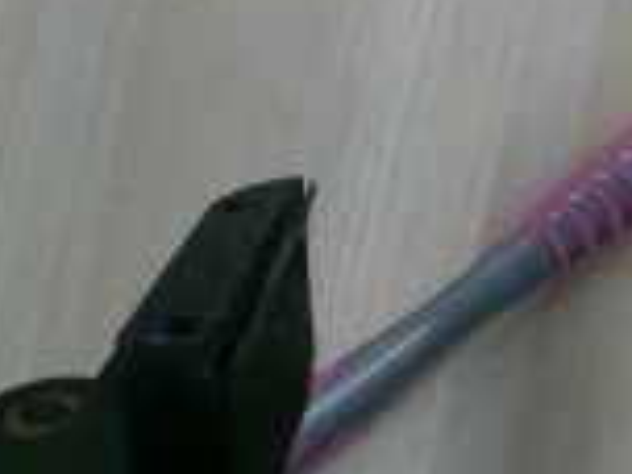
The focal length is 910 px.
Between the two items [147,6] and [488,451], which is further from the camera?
[147,6]

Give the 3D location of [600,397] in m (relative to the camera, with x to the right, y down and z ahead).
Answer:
(0.045, 0.026, 0.140)

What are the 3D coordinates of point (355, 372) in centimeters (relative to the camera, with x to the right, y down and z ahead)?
(0.7, 2.2, 14.9)

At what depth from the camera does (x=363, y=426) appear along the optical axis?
152 millimetres

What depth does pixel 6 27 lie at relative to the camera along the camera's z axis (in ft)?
0.584

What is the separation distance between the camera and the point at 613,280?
14.0cm

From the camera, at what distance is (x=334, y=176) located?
0.511 feet

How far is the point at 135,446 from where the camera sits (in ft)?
0.240

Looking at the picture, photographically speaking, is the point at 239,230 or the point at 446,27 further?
the point at 446,27

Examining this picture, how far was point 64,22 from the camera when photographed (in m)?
0.174

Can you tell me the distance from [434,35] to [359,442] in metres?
0.069

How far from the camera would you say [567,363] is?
0.466 ft

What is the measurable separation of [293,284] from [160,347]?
2.7 centimetres

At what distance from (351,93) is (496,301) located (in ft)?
0.145

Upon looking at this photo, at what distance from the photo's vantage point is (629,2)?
5.50 inches

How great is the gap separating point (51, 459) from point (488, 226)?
0.094 metres

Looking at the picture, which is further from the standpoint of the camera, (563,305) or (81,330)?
(81,330)

